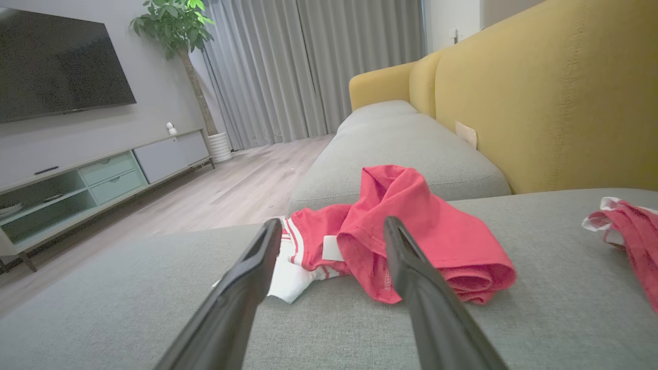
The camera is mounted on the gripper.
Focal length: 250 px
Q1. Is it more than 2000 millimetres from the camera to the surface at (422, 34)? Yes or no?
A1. Yes

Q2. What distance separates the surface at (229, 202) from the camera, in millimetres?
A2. 1825 millimetres

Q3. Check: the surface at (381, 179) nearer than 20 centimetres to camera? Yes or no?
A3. No

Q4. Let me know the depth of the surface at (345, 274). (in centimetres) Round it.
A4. 28 centimetres

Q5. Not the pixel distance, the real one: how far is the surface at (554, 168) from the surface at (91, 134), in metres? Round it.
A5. 3.00 metres

